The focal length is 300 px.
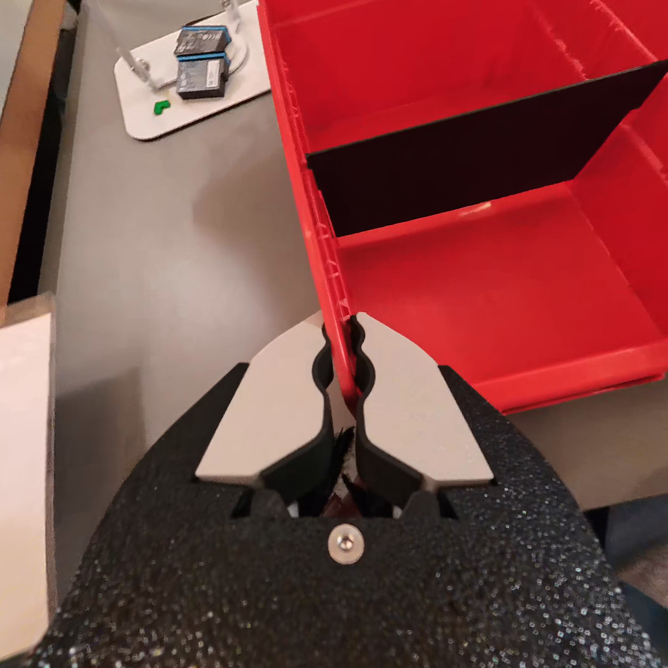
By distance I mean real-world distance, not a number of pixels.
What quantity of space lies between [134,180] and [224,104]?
12.3 cm

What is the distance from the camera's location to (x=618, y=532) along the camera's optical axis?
216mm

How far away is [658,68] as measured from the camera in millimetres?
149

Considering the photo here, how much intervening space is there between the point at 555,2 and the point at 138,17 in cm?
49.9

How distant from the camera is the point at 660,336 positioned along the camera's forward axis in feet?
0.588

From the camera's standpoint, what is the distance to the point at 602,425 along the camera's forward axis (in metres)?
0.174

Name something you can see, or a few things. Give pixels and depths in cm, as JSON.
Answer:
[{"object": "silver screw", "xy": [346, 542], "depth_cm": 5.1}]

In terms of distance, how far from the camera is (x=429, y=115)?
0.268 metres

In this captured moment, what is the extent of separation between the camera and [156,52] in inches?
14.57

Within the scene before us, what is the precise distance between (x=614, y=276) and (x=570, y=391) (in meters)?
0.125

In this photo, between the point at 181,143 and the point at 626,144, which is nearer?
the point at 626,144

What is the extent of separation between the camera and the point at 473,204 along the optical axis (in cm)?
21.8

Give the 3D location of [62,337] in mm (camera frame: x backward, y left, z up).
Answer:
(-258, 224, -3)

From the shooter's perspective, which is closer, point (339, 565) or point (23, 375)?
point (339, 565)

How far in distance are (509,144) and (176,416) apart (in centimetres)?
28.0

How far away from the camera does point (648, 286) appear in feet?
0.596

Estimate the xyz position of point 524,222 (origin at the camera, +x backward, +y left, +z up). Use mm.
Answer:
(-221, -144, 83)
